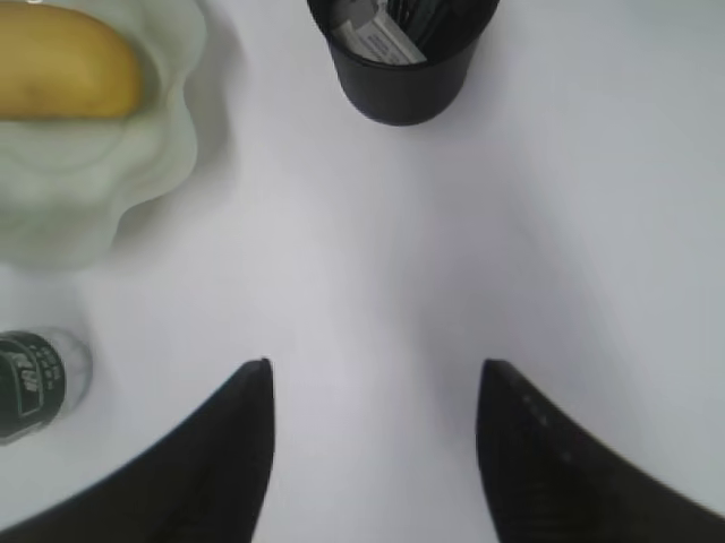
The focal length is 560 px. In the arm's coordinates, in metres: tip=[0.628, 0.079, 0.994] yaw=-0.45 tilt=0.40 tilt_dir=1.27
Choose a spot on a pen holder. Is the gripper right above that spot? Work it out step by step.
Pen holder: at (402, 74)
Where the gripper would land: (391, 319)
Error right in the picture ≈ 0.006 m
Error up in the picture ≈ 0.114 m
Picture right, in the arm's axes = (cos(yaw), sin(yaw)) = (cos(-0.45), sin(-0.45)) = (0.900, -0.435)
Picture up, in the arm's axes = (-sin(yaw), cos(yaw)) = (0.435, 0.900)
Move = error right × picture right + error up × picture up = 0.006 × (0.900, -0.435) + 0.114 × (0.435, 0.900) = (0.055, 0.100) m
Goal = tip + move = (0.628, 0.079) + (0.055, 0.100) = (0.683, 0.179) m
Length of the move = √(0.055² + 0.100²) = 0.114 m
Lined up (within 0.02 m)? 0.114 ≥ 0.02, so no
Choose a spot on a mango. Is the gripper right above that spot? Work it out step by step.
Mango: at (62, 74)
Where the gripper would land: (391, 319)
Error right in the picture ≈ -0.172 m
Error up in the picture ≈ 0.132 m
Picture right, in the arm's axes = (cos(yaw), sin(yaw)) = (cos(-0.45), sin(-0.45)) = (0.900, -0.435)
Picture up, in the arm's axes = (-sin(yaw), cos(yaw)) = (0.435, 0.900)
Move = error right × picture right + error up × picture up = -0.172 × (0.900, -0.435) + 0.132 × (0.435, 0.900) = (-0.097, 0.194) m
Goal = tip + move = (0.628, 0.079) + (-0.097, 0.194) = (0.531, 0.273) m
Length of the move = √((-0.097)² + 0.194²) = 0.217 m
Lined up (within 0.02 m)? 0.217 ≥ 0.02, so no
